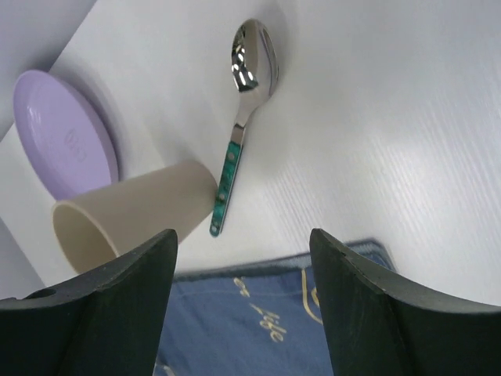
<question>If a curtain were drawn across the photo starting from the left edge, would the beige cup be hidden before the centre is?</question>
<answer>yes</answer>
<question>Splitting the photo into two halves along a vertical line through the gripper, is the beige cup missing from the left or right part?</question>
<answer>right</answer>
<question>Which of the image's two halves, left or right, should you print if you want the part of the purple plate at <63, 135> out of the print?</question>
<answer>right</answer>
